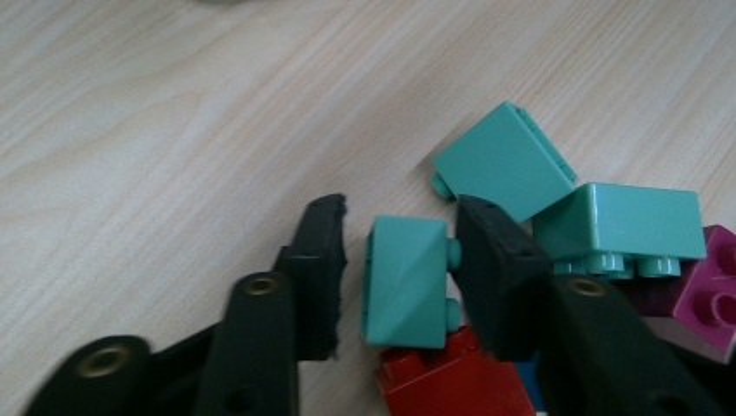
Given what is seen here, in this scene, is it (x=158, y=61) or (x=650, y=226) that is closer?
(x=650, y=226)

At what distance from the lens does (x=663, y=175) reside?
5.52 inches

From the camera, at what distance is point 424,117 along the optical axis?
140 millimetres

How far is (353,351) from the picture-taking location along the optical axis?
0.118 meters

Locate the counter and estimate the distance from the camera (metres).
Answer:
[157,130], 0.132 metres

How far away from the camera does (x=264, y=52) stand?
143 millimetres

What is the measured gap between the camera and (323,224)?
0.086m

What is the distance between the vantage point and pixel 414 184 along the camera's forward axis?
13.3cm

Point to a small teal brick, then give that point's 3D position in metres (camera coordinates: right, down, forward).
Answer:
(405, 279), at (0.008, 0.016, 0.085)

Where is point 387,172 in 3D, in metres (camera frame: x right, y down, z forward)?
(0.007, -0.013, 0.134)

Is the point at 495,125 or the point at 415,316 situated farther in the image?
the point at 495,125

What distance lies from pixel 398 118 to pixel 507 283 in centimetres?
8.4

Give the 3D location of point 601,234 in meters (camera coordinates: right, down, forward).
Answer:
(0.062, 0.007, 0.099)

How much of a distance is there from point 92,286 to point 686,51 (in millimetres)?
241

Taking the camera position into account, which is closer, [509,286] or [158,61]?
[509,286]

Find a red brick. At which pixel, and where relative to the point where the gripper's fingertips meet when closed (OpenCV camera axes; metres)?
[452,378], offset (0.010, 0.032, -0.027)

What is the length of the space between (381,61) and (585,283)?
4.31 inches

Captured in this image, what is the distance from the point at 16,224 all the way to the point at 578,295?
0.529 feet

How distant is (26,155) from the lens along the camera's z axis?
0.127 metres

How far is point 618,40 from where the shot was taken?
0.509 ft
